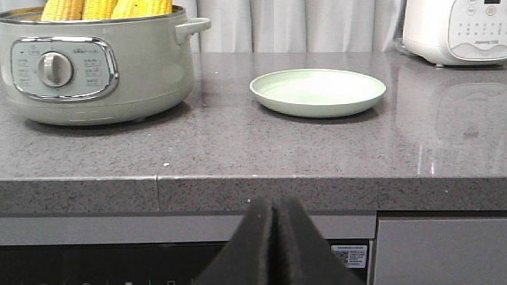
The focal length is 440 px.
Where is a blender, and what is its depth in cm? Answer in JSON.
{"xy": [465, 18], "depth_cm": 81.0}
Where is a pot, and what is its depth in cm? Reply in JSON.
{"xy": [102, 71], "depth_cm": 50.9}
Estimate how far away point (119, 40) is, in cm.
51.4
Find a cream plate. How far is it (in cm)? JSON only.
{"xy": [310, 93], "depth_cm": 68.4}
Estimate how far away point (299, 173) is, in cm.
44.5
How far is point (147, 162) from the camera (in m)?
0.47
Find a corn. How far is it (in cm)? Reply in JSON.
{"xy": [65, 2], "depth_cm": 63.2}
